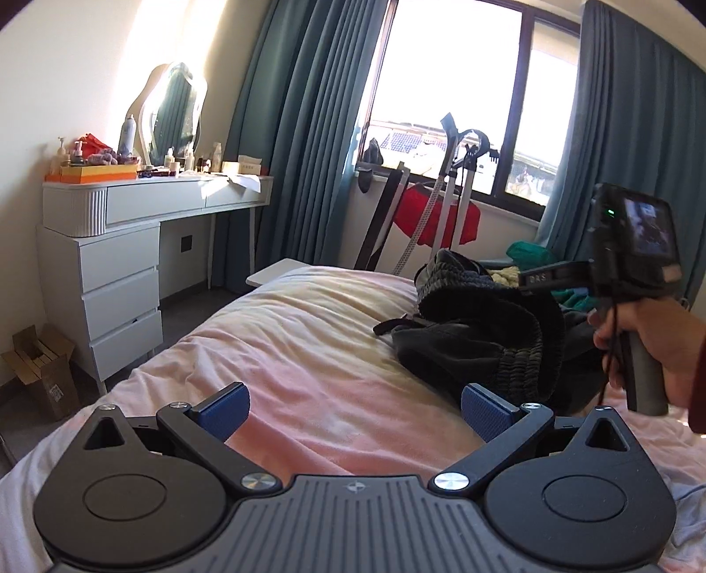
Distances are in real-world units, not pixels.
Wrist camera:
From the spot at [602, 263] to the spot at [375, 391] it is 27 cm.
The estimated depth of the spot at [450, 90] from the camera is 157 cm.
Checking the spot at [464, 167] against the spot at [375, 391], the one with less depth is the spot at [375, 391].
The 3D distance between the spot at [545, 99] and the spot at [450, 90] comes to 57 cm.
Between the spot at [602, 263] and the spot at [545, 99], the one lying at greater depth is the spot at [545, 99].
